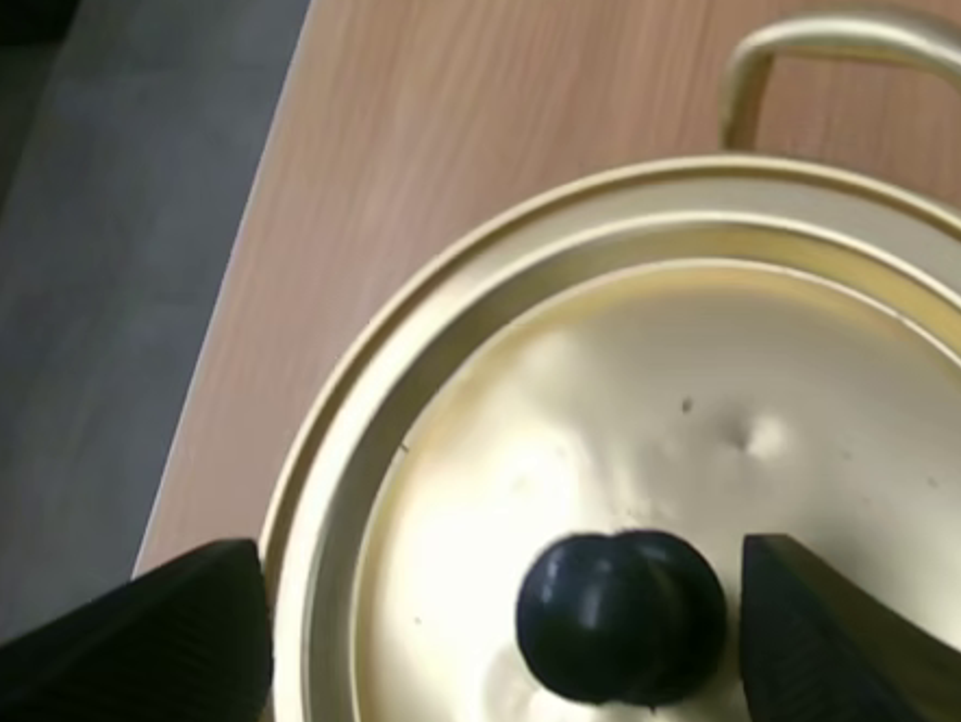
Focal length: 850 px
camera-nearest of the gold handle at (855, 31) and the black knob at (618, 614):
The black knob.
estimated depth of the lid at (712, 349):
5.8 inches.
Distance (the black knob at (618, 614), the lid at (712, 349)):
2.1 inches.
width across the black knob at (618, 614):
0.9 inches.
